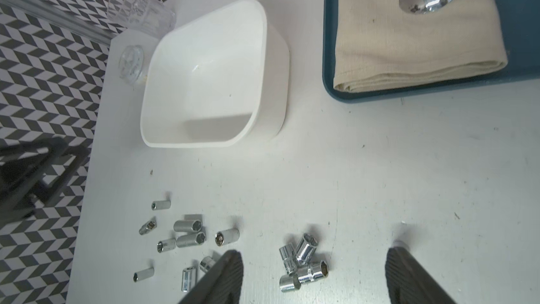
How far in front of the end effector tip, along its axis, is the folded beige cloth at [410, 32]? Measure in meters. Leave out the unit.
0.151
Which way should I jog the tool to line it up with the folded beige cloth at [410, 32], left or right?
right
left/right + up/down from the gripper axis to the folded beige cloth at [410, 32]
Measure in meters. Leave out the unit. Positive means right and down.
0.099, -0.075
